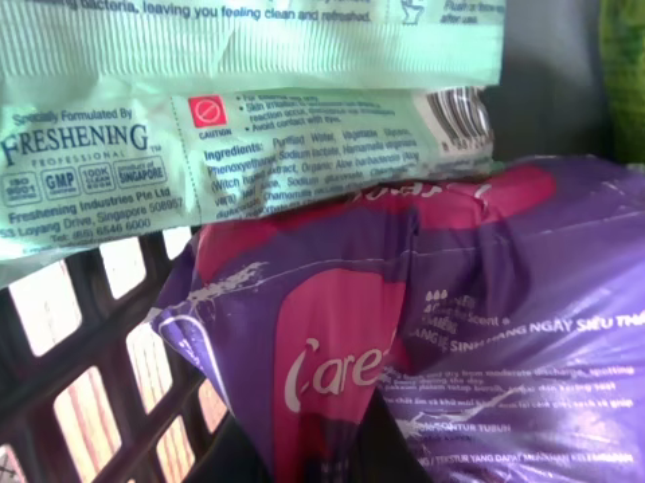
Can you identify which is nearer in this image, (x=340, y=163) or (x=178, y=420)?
(x=340, y=163)

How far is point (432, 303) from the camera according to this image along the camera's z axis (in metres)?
0.08

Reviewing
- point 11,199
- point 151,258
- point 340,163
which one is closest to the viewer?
point 11,199

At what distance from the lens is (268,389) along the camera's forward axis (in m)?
0.07

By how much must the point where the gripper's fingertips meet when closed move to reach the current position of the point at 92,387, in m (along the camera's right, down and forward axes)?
(-0.047, -0.001, 0.001)

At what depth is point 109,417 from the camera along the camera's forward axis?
0.10 meters

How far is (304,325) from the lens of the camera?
70 millimetres

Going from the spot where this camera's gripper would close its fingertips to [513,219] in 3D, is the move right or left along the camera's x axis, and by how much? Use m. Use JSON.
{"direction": "right", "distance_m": 0.041}

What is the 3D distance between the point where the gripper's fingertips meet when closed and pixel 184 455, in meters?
0.06

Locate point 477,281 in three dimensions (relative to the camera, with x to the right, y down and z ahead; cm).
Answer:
(2.8, 0.7, 8.0)

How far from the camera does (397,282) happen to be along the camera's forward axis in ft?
0.26

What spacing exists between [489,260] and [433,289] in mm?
11

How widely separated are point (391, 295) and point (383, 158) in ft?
0.09

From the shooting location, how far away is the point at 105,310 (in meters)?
0.10

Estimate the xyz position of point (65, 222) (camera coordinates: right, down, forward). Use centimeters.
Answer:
(-3.9, -0.3, 6.4)

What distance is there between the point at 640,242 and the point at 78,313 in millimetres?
110

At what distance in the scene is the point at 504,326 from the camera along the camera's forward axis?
0.263ft

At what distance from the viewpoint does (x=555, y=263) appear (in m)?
0.08

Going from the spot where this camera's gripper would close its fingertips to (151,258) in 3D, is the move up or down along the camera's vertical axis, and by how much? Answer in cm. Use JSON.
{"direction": "up", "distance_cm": 2.9}

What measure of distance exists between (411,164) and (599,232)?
3.5 centimetres

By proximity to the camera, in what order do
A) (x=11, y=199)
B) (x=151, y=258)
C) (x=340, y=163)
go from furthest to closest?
(x=151, y=258) → (x=340, y=163) → (x=11, y=199)

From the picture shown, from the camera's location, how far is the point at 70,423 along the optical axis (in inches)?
3.57

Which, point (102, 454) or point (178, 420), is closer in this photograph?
point (102, 454)

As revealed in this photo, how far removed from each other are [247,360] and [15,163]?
0.04 m

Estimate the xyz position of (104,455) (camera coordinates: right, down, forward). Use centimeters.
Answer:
(-5.2, 5.1, 10.0)

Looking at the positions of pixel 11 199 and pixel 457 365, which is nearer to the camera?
pixel 11 199
